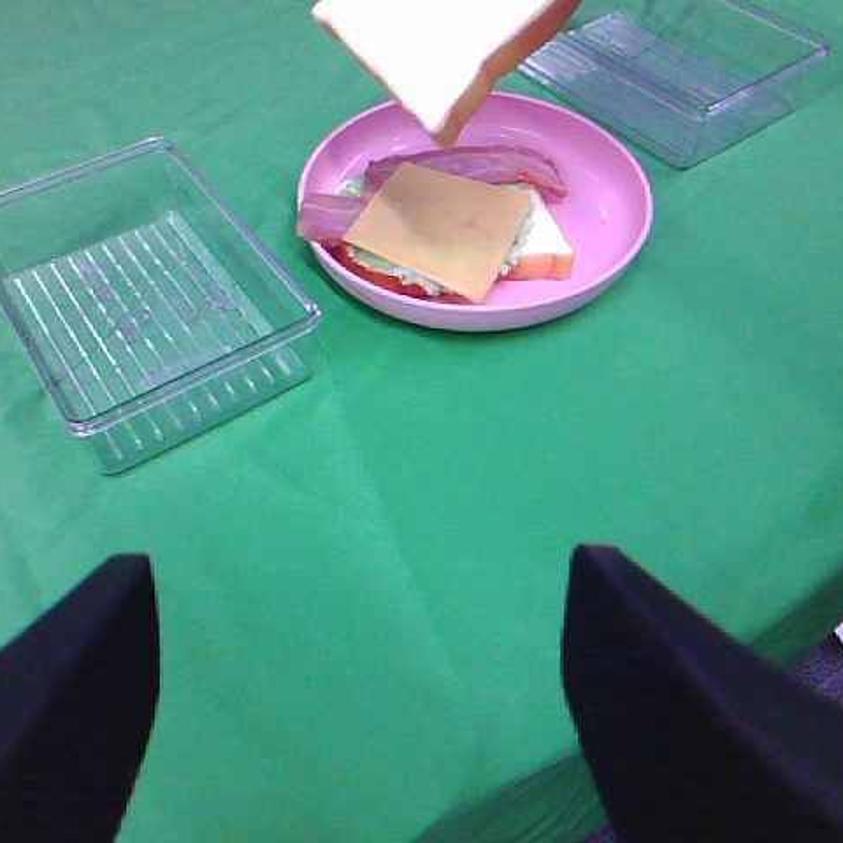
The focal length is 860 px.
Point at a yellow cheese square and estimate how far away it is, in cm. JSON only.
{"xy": [448, 227], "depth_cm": 49.7}
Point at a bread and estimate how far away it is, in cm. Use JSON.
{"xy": [439, 53], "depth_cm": 38.2}
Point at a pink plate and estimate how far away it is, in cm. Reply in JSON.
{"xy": [603, 215], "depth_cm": 53.8}
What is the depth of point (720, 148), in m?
0.59
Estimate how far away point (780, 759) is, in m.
0.07
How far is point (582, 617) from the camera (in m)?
0.11
